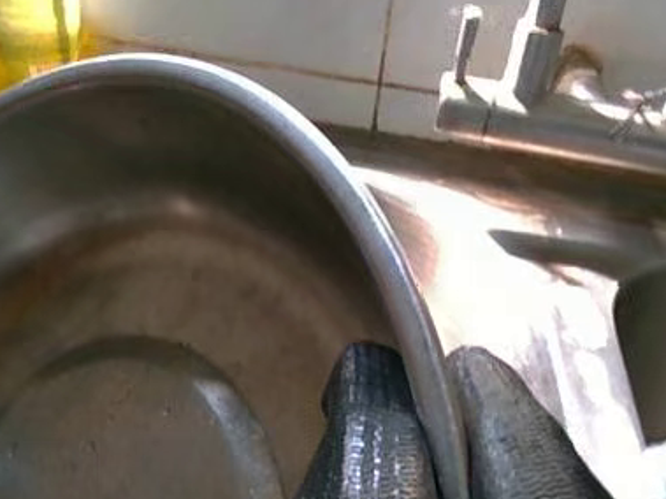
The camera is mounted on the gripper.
Kindly provide the distance between the surface at 394,160 and the surface at 169,410. -> About 0.317m.
What's the 3D distance the surface at 236,120 to the surface at 570,447? -> About 0.073m.
What's the range from the camera to the surface at 236,120? -> About 0.117m.
From the camera, how far is the surface at 169,410? -> About 0.146m.
What is the depth value of the surface at 30,352? -> About 0.175m.
Find the distance between the surface at 394,160 and the camera. -> About 0.442m.
